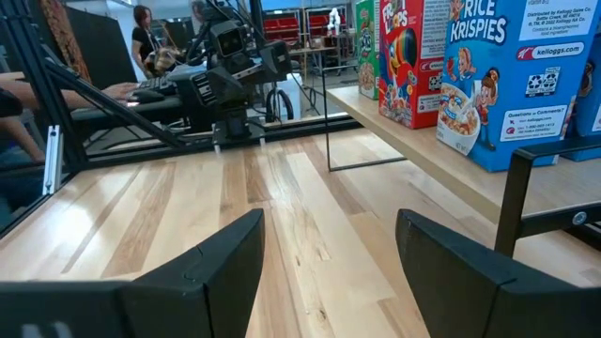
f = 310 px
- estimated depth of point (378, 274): 0.300 m
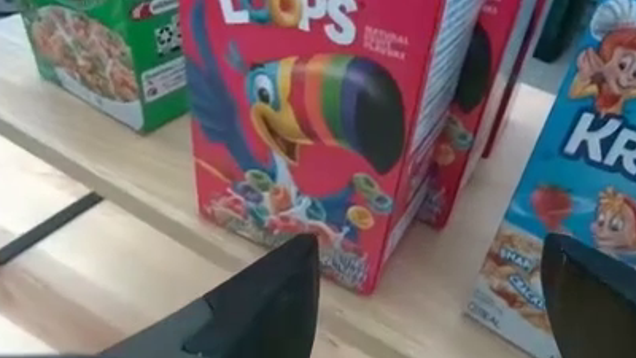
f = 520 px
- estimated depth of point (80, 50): 0.226 m
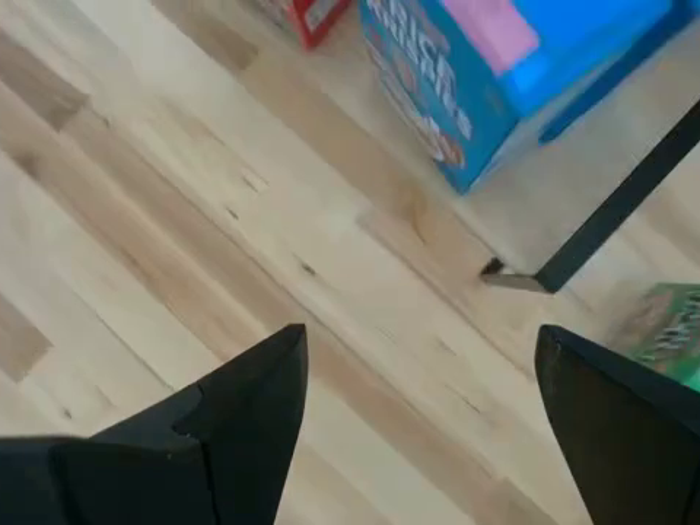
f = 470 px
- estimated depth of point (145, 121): 0.399 m
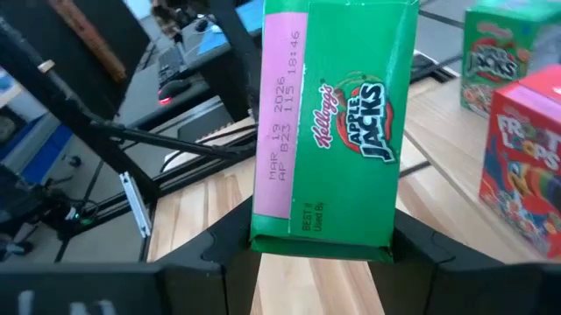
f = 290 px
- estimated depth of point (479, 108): 0.329 m
